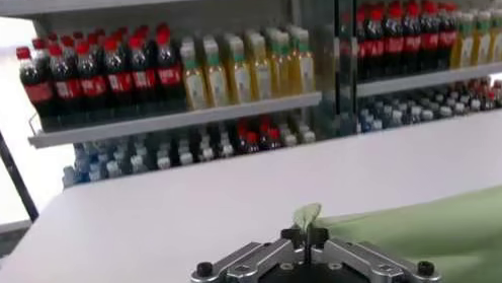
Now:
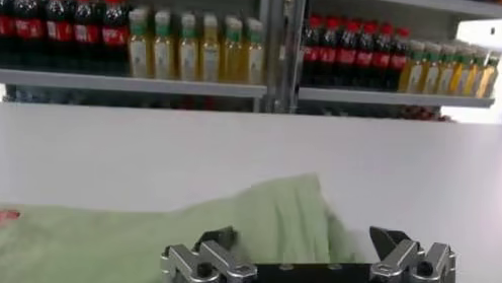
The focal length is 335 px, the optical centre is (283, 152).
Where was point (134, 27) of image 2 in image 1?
[187, 63]
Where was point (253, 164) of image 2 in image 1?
[395, 202]
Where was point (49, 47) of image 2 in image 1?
[113, 99]
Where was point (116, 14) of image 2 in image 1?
[169, 53]
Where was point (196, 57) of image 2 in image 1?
[250, 78]
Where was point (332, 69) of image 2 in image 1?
[382, 60]
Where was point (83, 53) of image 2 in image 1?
[144, 97]
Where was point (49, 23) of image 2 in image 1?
[110, 77]
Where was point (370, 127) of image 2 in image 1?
[470, 128]
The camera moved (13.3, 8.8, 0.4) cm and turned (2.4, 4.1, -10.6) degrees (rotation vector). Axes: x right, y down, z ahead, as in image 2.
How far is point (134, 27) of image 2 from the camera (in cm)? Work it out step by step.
Same point in image 1: (187, 63)
Lens distortion: small
Corrected for the turn = (187, 63) rotated by (-2.4, -4.1, 10.6) degrees = (179, 58)
Parallax in x = 179 − 134 = 45 px
Pixels from centre = 179 − 283 = -104 px
Depth = (focal length × move right − pixels from centre × move ahead) ÷ parallax = (335 × 13.3 − (-104) × 0.4) ÷ 45 = (4455.5 − (-41.6)) ÷ 45 = 4497.1 ÷ 45 = 99.9 cm
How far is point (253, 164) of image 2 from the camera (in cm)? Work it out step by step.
Same point in image 1: (395, 202)
Lens distortion: small
Corrected for the turn = (395, 202) rotated by (-2.4, -4.1, 10.6) degrees = (358, 233)
Parallax in x = 358 − 253 = 105 px
Pixels from centre = 358 − 283 = 75 px
Depth = (focal length × move right − pixels from centre × move ahead) ÷ parallax = (335 × 13.3 − 75 × 0.4) ÷ 105 = (4455.5 − 30) ÷ 105 = 4425.5 ÷ 105 = 42.1 cm
